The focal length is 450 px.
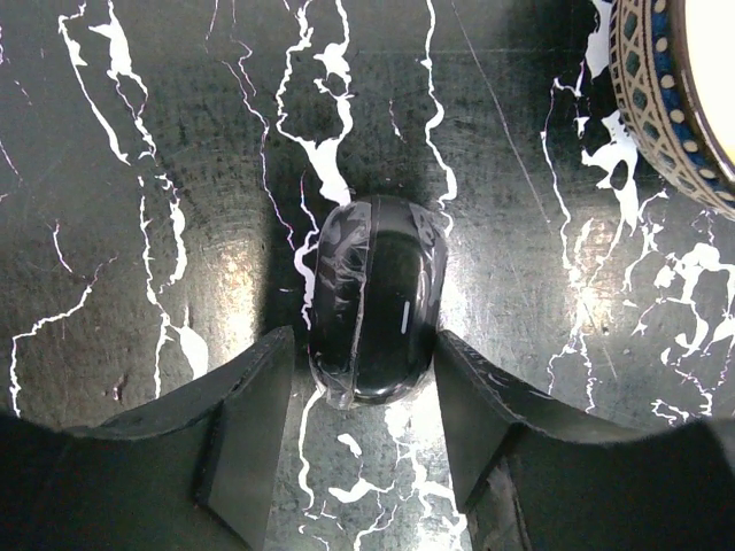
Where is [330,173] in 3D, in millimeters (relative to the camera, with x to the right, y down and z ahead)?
(-13, -34, 145)

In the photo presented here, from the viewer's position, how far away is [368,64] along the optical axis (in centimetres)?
13.9

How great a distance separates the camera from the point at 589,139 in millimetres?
148

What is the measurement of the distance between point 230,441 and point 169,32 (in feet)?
0.401

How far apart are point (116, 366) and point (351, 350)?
0.087 meters

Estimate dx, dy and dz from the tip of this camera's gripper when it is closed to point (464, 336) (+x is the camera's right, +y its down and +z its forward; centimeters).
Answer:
(3.6, 0.1, 1.1)

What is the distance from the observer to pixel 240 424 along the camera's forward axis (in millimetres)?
85

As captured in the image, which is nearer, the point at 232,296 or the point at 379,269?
the point at 379,269

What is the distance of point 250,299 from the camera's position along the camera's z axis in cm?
15.3

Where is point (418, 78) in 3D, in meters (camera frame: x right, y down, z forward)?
(0.016, -0.064, 0.141)

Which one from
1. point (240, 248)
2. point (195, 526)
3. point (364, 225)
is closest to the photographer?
point (195, 526)

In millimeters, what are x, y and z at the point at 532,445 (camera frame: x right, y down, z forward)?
(23, 24, 63)

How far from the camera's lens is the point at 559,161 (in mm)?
149

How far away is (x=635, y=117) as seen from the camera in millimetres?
109

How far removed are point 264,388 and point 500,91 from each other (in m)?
0.115

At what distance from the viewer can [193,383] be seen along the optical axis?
94 millimetres

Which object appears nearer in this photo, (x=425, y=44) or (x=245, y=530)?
(x=245, y=530)

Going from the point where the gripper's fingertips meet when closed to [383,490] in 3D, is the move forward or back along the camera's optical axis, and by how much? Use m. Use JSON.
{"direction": "forward", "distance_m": 0.023}

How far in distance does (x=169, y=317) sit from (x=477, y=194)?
0.112 m

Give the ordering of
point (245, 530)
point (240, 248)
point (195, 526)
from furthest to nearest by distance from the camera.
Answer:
1. point (240, 248)
2. point (245, 530)
3. point (195, 526)

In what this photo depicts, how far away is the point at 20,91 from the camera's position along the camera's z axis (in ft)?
0.442

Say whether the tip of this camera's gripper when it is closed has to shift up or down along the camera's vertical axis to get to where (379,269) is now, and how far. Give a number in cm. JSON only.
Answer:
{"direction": "up", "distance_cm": 2.2}

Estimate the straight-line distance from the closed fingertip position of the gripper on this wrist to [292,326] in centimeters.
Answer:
2.6

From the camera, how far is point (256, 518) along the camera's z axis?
9.9 cm

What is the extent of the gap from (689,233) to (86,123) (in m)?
0.205

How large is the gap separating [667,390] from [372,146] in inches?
5.69

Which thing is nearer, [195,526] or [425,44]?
[195,526]
